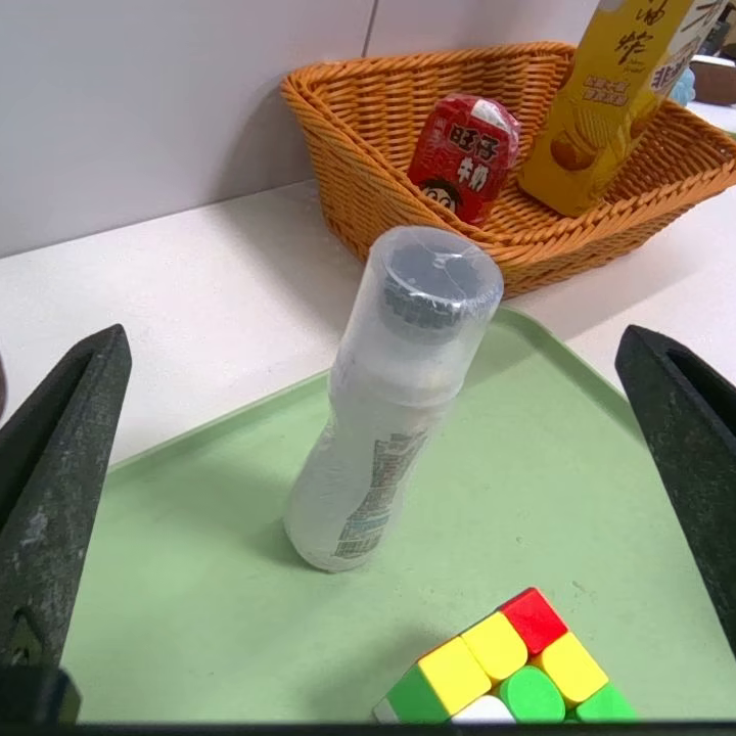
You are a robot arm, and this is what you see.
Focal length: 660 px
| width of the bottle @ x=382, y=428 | 3.7cm |
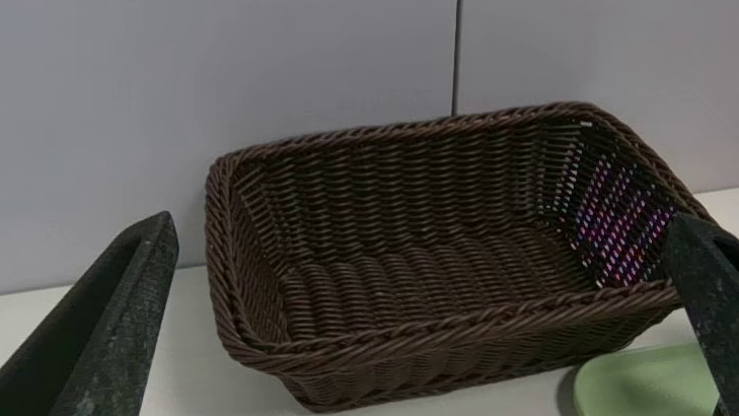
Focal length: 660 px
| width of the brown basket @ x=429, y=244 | 18.9cm |
